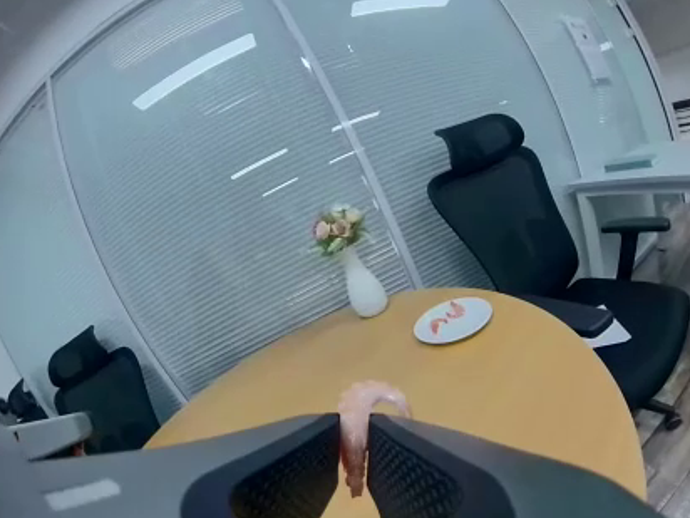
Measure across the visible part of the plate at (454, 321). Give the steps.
Real span ≈ 15.9 cm
Opposite edges: (414, 333), (492, 307)
Span in pixels = √((492 - 414)² + (333 - 307)²) = 82 px
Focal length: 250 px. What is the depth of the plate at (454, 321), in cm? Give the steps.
Depth = focal length × real span / span in pixels = 250 × 15.9 / 82 = 48.5 cm
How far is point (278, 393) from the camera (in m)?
0.534
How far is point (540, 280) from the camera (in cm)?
76.4
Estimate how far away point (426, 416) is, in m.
0.303
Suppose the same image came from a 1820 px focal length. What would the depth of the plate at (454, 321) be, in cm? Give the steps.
Depth = focal length × real span / span in pixels = 1820 × 15.9 / 82 = 352.9 cm
